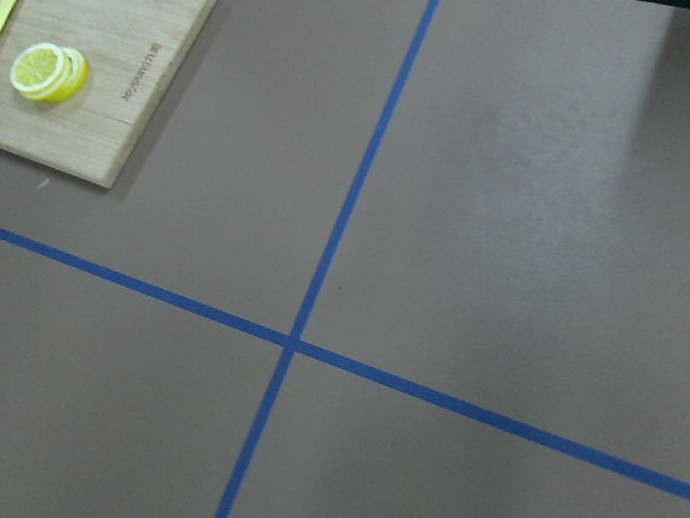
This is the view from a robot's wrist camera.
From where the picture was taken, point x=106, y=12 is about 58.7 cm away.
From the viewpoint of this photo, point x=471, y=115 is 49.6 cm away.
In the real scene, point x=237, y=389 and point x=165, y=515 are separated by 10.7 cm, point to point.
Ranking point x=212, y=246 and point x=165, y=515 by depth, the farther comes out as point x=212, y=246.
From the viewpoint of this photo, point x=237, y=389 is 44.6 cm away.
In this image, the depth of point x=246, y=198 is roughly 50.4 cm.
